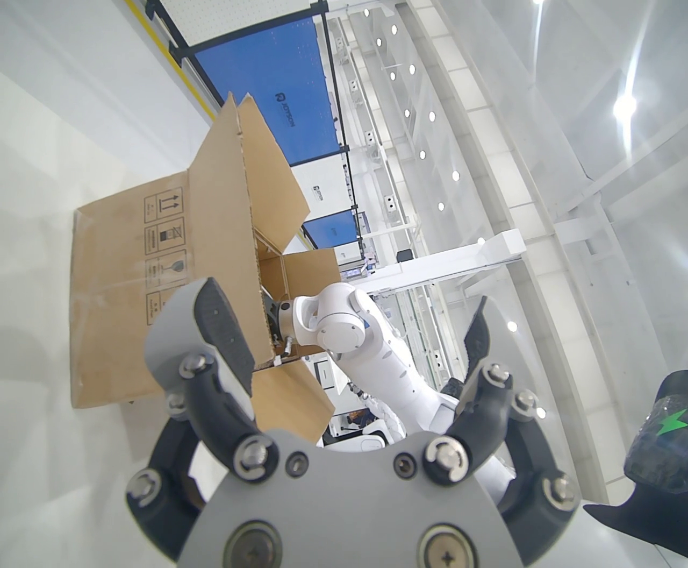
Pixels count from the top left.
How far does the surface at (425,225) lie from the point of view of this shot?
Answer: 703.2 centimetres
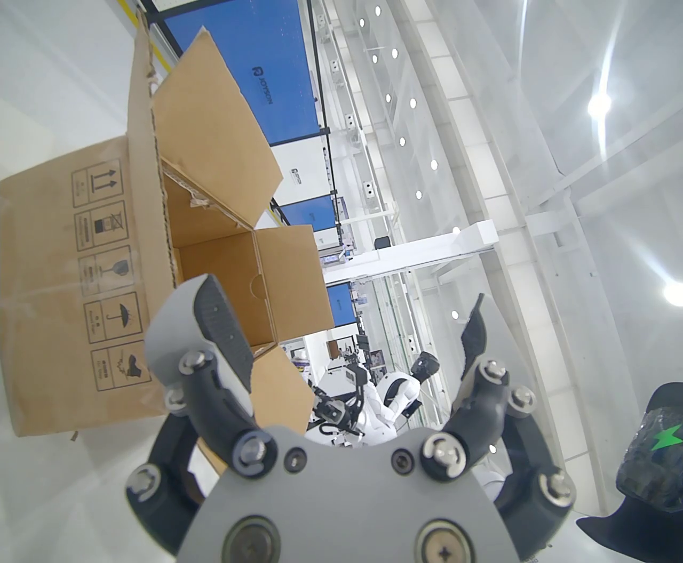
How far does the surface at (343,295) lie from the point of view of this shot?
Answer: 689.2 centimetres
